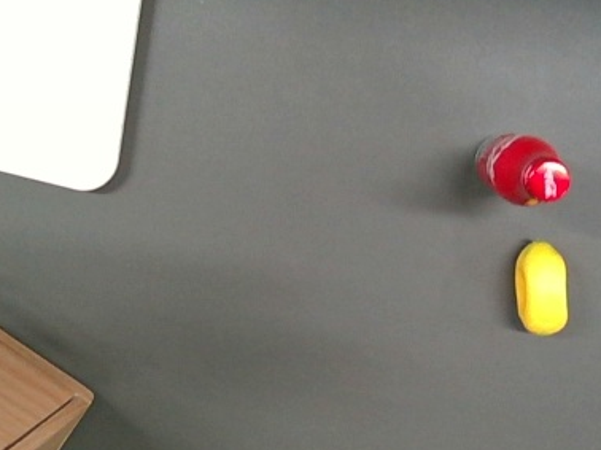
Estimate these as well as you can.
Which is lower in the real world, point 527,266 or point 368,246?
point 368,246
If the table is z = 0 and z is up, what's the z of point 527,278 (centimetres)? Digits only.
3.6
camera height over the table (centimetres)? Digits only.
55.7
